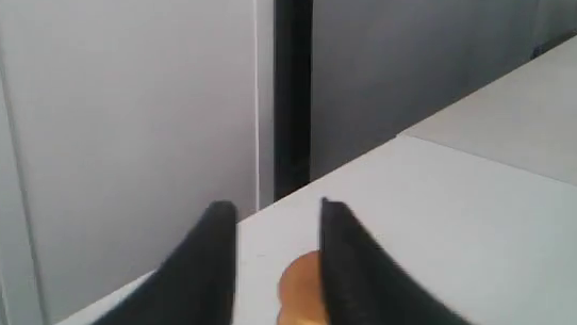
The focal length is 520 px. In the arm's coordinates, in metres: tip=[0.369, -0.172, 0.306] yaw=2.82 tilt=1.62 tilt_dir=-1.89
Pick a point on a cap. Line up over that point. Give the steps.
Cap: pixel (300, 320)
Spot straight below the gripper: below the image
Error right in the image ≈ 0.007 m
Error up in the image ≈ 0.056 m
Image right, in the arm's axes = (cos(yaw), sin(yaw)) = (cos(2.82), sin(2.82)) = (-0.949, 0.316)
Image up, in the arm's axes = (-sin(yaw), cos(yaw)) = (-0.316, -0.949)
Move = error right × image right + error up × image up = 0.007 × (-0.949, 0.316) + 0.056 × (-0.316, -0.949) = (-0.024, -0.051) m
Goal = tip + move = (0.369, -0.172) + (-0.024, -0.051) = (0.345, -0.223) m
Distance to move = √((-0.024)² + (-0.051)²) = 0.056 m
Lined up before moving (within 0.02 m)? 0.056 ≥ 0.02, so no
